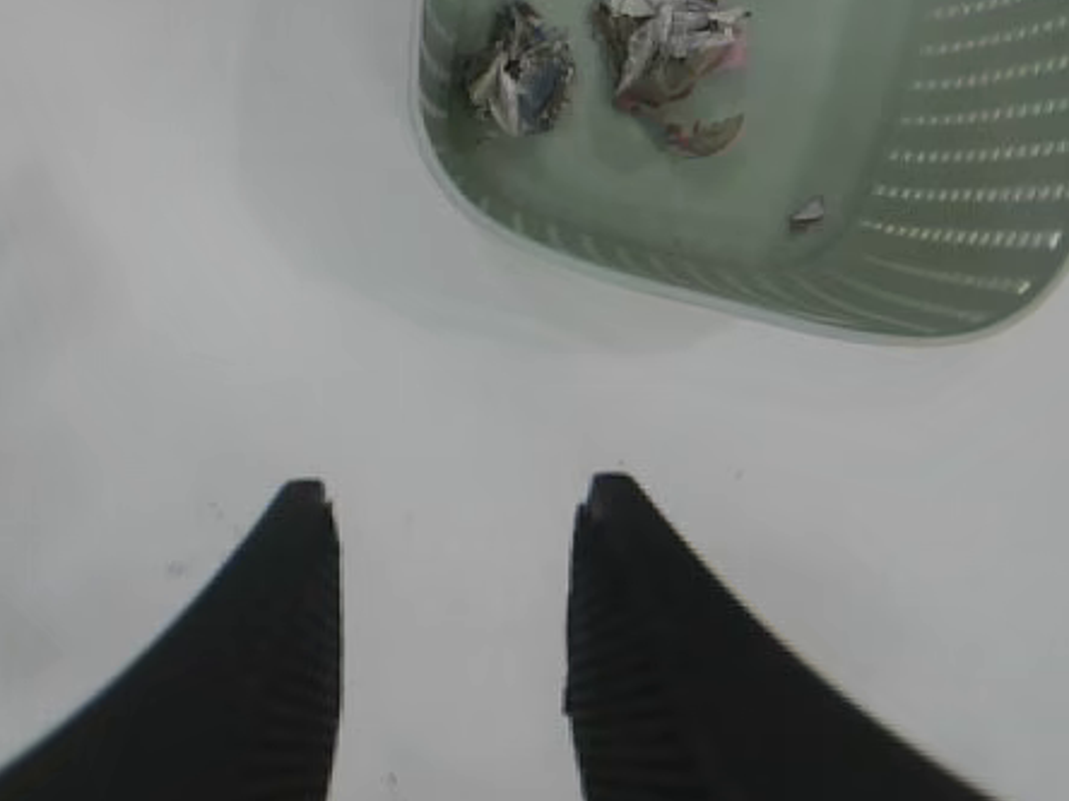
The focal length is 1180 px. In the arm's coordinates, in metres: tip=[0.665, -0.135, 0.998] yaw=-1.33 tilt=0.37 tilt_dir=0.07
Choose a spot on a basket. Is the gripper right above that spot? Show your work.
Basket: at (985, 143)
Going straight down, the gripper lands at: (388, 311)
Offset right in the picture ~ 0.149 m
Offset up in the picture ~ 0.044 m
Picture right, in the arm's axes = (cos(yaw), sin(yaw)) = (cos(-1.33), sin(-1.33)) = (0.238, -0.971)
Picture up, in the arm's axes = (-sin(yaw), cos(yaw)) = (0.971, 0.238)
Move = offset right * picture right + offset up * picture up = 0.149 * (0.238, -0.971) + 0.044 * (0.971, 0.238) = (0.078, -0.134) m
Target = tip + move = (0.665, -0.135) + (0.078, -0.134) = (0.743, -0.269) m
Distance to move = sqrt(0.078**2 + (-0.134)**2) = 0.155 m
Lined up (within 0.02 m)? 0.155 >= 0.02, so no
